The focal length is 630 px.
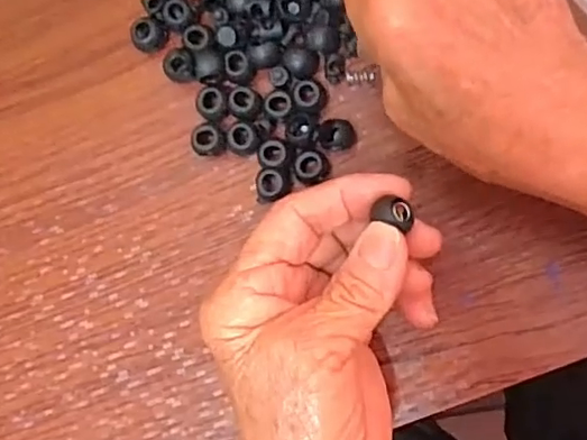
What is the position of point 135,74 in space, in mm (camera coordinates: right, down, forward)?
(-75, -70, 311)

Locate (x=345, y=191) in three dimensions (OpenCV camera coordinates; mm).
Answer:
(19, -10, 227)

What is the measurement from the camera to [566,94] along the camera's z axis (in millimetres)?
189

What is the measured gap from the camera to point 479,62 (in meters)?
0.192

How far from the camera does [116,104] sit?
0.311 metres

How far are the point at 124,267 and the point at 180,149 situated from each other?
6.0cm

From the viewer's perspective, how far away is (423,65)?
0.642 feet

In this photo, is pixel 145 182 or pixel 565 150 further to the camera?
pixel 145 182

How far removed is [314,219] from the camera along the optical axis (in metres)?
0.229

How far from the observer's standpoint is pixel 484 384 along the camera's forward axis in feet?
0.863

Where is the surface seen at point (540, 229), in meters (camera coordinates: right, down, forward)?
(0.105, 0.004, 0.259)

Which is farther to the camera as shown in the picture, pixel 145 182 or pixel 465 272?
pixel 145 182

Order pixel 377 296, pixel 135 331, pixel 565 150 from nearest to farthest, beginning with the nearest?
1. pixel 565 150
2. pixel 377 296
3. pixel 135 331

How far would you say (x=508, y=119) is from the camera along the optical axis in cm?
19.2

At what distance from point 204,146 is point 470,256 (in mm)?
127

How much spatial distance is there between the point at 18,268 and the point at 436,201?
195mm

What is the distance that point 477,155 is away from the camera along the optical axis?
20.3 centimetres

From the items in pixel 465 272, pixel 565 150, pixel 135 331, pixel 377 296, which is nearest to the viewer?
pixel 565 150

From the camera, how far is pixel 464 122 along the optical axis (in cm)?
19.9

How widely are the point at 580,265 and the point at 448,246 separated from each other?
0.183 feet

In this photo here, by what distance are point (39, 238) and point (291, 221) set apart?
142 millimetres

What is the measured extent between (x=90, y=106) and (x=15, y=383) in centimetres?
13.3

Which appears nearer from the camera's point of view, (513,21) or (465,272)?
(513,21)
